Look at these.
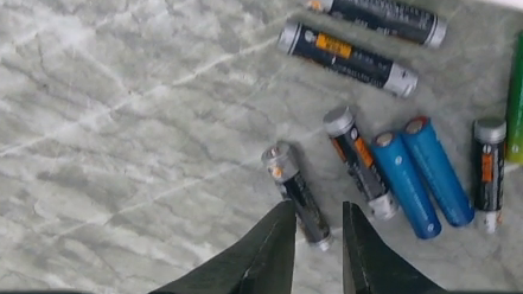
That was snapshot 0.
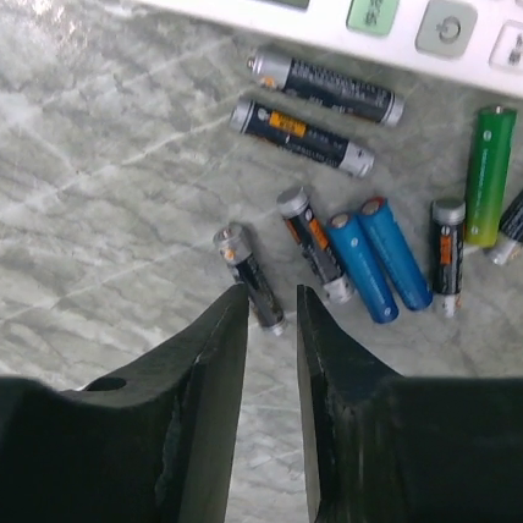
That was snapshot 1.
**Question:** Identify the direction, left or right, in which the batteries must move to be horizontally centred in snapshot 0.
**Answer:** left

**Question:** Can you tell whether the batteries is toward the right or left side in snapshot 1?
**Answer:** right

